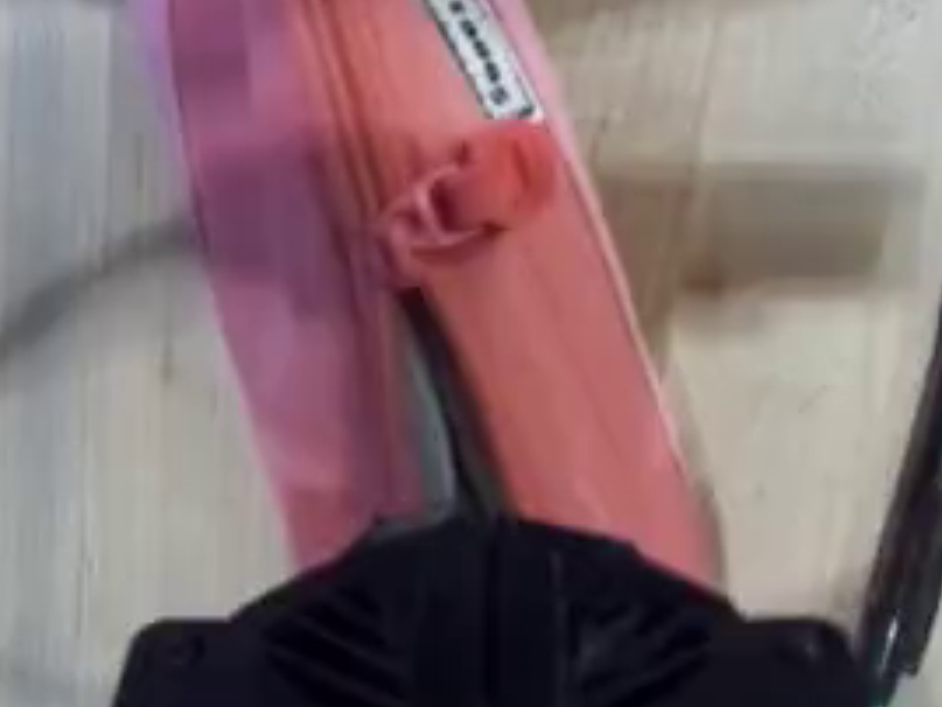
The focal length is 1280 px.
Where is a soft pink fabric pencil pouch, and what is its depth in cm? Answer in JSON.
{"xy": [372, 127], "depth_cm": 21.5}
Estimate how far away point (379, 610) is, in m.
0.171
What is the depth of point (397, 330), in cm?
22.2
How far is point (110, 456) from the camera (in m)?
0.317
